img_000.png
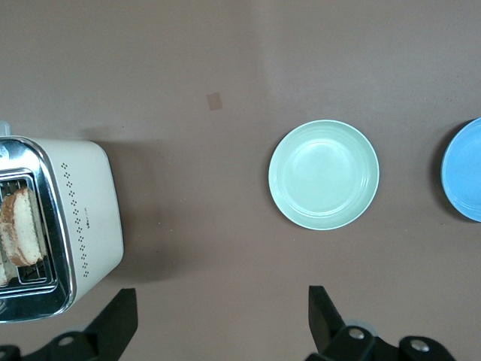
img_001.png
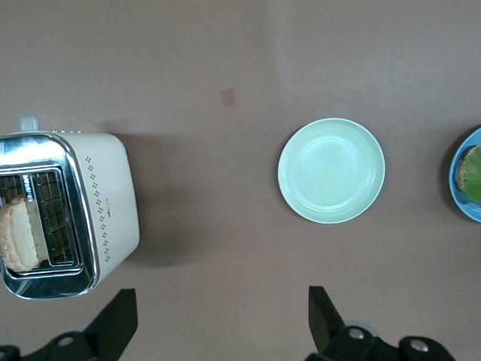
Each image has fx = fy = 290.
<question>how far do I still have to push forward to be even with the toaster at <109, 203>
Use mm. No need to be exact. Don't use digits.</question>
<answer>Three hundred nine millimetres</answer>
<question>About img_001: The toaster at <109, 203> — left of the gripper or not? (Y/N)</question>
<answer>Y</answer>
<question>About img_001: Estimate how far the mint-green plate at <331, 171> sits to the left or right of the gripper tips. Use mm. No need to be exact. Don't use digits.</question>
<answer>Right by one hundred eighty millimetres</answer>
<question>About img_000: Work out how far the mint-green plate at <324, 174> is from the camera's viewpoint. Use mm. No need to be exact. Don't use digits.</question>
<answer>Five hundred thirty-eight millimetres</answer>
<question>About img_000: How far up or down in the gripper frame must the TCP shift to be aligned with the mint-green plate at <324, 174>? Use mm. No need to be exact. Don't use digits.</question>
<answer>Up by forty-six millimetres</answer>
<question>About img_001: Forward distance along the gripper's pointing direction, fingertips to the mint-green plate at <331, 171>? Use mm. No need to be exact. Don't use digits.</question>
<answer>Four hundred one millimetres</answer>
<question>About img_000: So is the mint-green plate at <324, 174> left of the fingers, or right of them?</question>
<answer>Right</answer>
